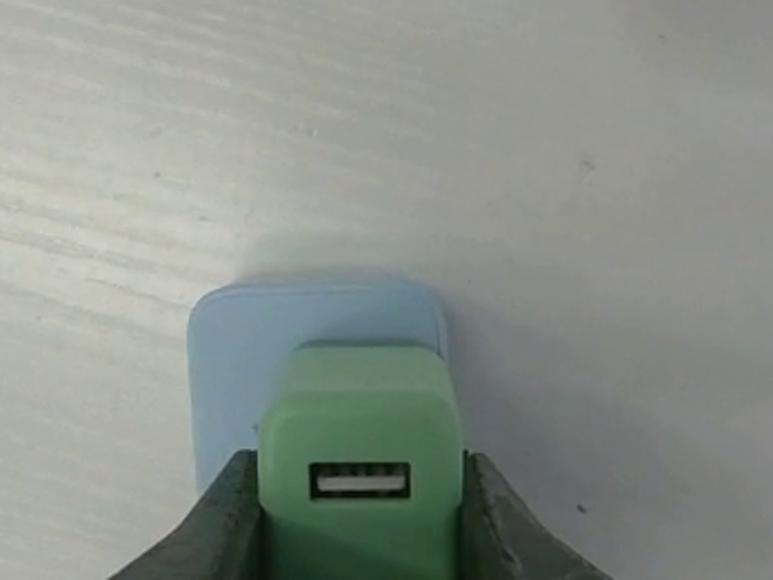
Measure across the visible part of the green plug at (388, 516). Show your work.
Actual size ≈ 2.4 cm
Opposite edges: (265, 516), (458, 516)
Size in pixels = 458 − 265 = 193 px
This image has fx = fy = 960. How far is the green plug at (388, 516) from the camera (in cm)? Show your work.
Distance from the camera = focal length × actual size / size in pixels = 960 × 2.4 / 193 = 11.9 cm
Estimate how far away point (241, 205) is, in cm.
18.5
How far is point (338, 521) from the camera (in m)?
0.12
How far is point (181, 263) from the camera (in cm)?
18.8
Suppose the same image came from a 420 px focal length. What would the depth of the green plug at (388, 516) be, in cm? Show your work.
Distance from the camera = focal length × actual size / size in pixels = 420 × 2.4 / 193 = 5.2 cm
